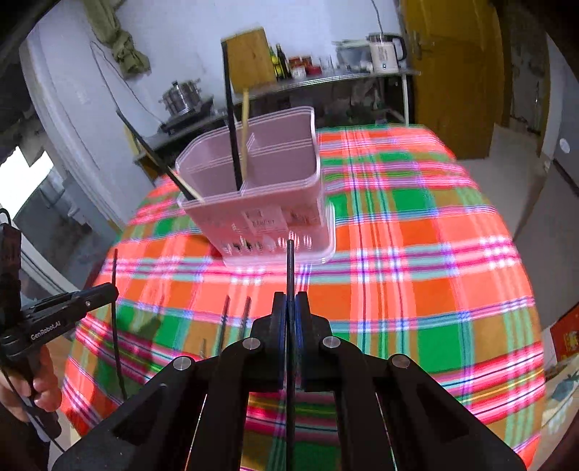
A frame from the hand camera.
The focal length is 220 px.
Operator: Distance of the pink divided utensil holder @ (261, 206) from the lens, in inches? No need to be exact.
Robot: 8 inches
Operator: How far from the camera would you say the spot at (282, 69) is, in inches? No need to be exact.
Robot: 46 inches
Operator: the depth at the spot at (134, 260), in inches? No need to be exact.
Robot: 14 inches
